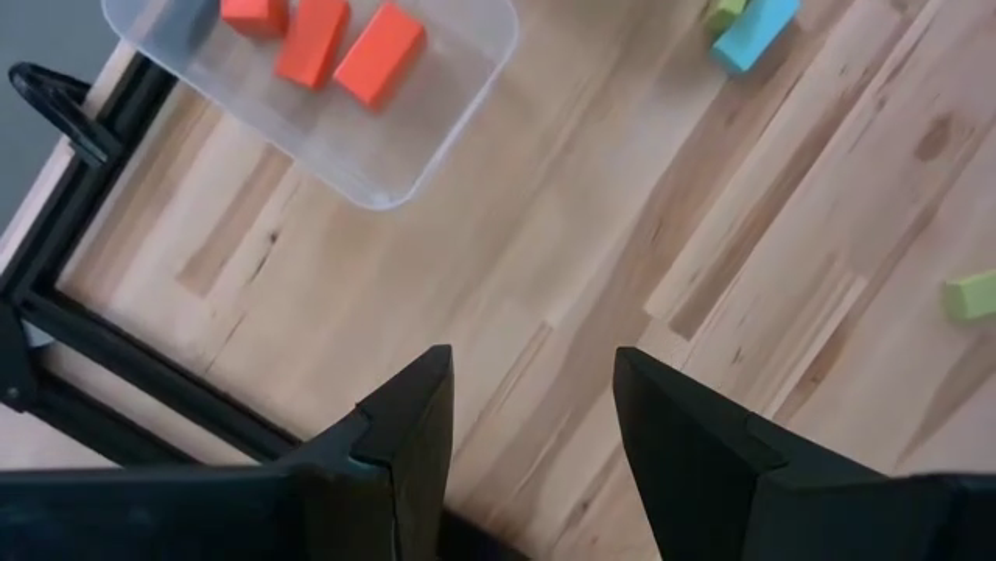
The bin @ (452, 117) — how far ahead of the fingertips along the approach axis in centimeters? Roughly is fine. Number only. 27
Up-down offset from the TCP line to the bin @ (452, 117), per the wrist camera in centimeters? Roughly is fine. 5 up
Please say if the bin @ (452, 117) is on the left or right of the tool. left
